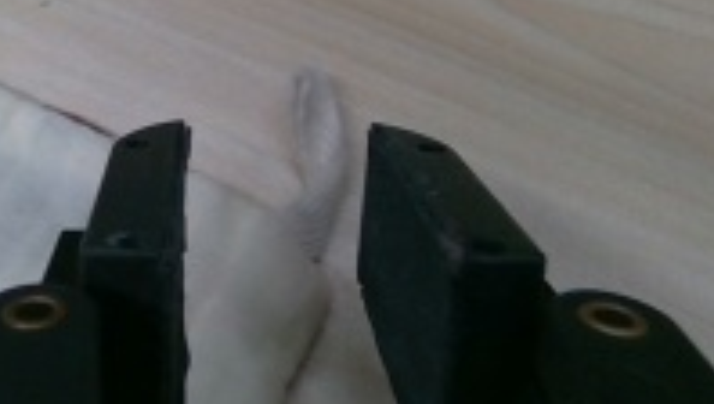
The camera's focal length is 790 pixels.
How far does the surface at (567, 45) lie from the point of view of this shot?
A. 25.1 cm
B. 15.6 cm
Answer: B
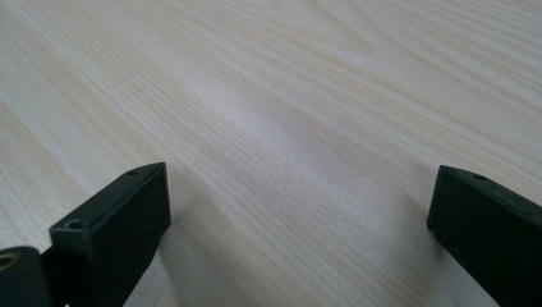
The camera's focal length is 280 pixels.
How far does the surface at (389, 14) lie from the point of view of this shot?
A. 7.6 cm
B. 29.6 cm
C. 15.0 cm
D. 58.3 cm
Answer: C
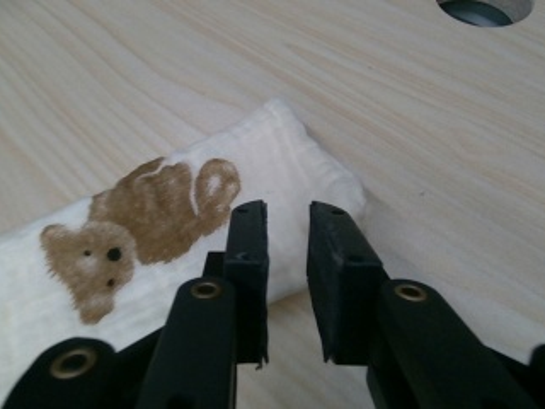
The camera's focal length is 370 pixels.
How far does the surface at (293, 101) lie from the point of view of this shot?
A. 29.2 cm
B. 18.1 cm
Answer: B
